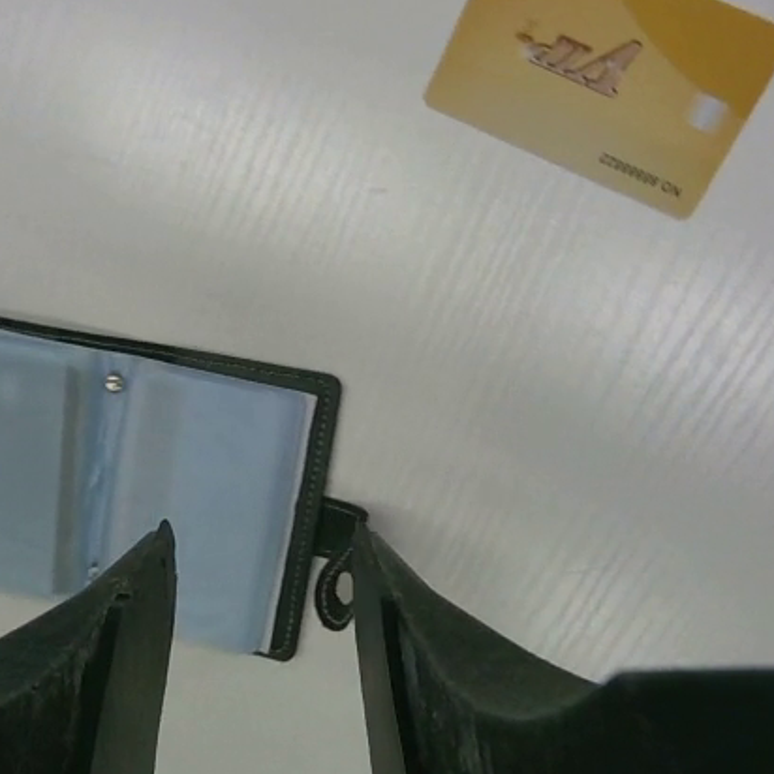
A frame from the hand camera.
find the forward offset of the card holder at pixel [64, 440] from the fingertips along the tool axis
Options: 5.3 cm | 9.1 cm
9.1 cm
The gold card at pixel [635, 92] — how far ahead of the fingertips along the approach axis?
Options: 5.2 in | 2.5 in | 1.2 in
5.2 in
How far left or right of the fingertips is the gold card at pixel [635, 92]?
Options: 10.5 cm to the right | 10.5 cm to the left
10.5 cm to the right
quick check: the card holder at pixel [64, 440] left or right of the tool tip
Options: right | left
left
